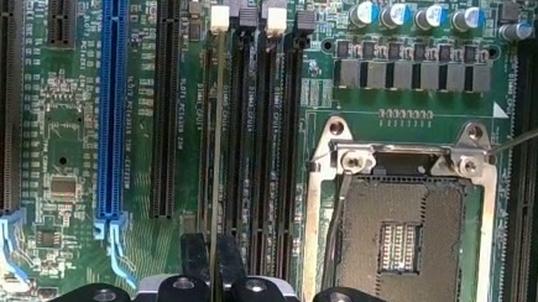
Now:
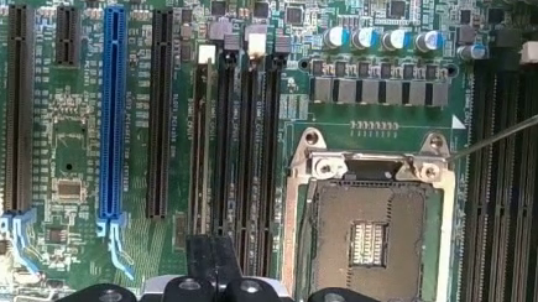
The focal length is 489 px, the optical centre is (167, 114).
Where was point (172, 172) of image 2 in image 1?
[179, 167]
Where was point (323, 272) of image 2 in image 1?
[349, 279]
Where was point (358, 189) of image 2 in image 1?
[388, 186]
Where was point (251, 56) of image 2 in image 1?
[270, 34]
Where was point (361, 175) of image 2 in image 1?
[392, 169]
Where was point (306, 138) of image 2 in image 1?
[330, 128]
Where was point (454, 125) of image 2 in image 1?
[495, 114]
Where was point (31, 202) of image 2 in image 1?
[20, 200]
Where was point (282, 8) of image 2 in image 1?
out of view
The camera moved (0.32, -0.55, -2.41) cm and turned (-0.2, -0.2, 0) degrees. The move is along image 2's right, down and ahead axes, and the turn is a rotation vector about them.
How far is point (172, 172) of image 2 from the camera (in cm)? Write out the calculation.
Match in image 1: (179, 167)
Lens distortion: small
Without the rotation = (179, 167) rotated by (0.2, 0.2, 0) degrees = (181, 165)
Parallax in x = 181 - 172 = 9 px, too small to triangulate
Estimated depth: about 21.5 cm
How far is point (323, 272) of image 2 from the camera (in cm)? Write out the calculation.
Match in image 1: (349, 279)
Lens distortion: small
Without the rotation = (349, 279) rotated by (0.2, 0.2, 0) degrees = (351, 277)
Parallax in x = 351 - 323 = 28 px
Pixels from centre = 351 - 167 = 184 px
Depth = (focal length * move right - pixels from centre * move ahead) / parallax = (489 * 0.32 - 184 * (-2.41)) / 28 = (156.48 - (-443.44)) / 28 = 599.92 / 28 = 21.4 cm
